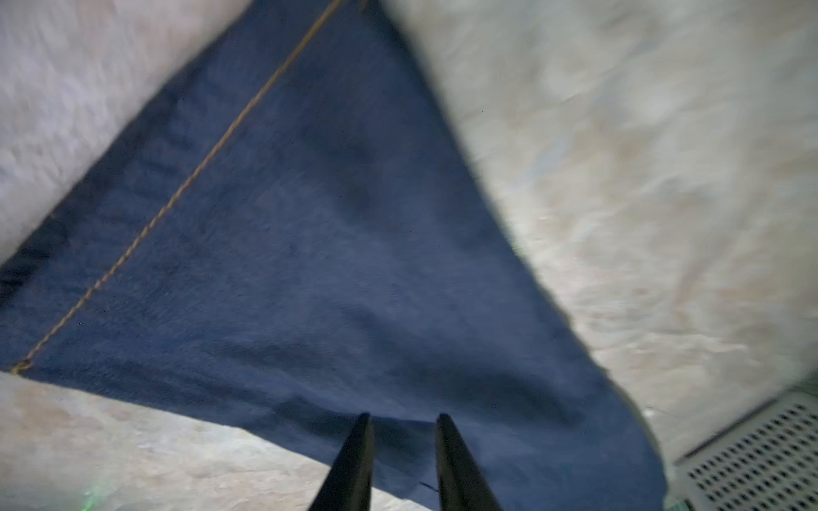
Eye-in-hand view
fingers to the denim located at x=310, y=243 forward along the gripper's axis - 5.3 cm.
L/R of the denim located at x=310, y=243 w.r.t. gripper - Left.
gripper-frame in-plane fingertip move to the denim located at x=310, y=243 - 4.1 cm to the left, 3.7 cm up.
